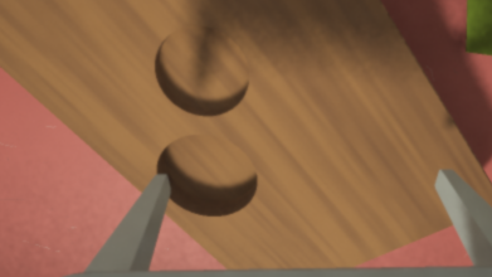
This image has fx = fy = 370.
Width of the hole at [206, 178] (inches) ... 1.7
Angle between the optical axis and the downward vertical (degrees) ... 32
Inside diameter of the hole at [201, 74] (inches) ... 1.4
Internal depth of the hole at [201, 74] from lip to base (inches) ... 0.2
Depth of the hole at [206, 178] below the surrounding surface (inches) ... 0.4
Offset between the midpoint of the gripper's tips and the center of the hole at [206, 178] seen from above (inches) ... 1.7
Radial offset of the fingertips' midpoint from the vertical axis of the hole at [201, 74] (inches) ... 1.9
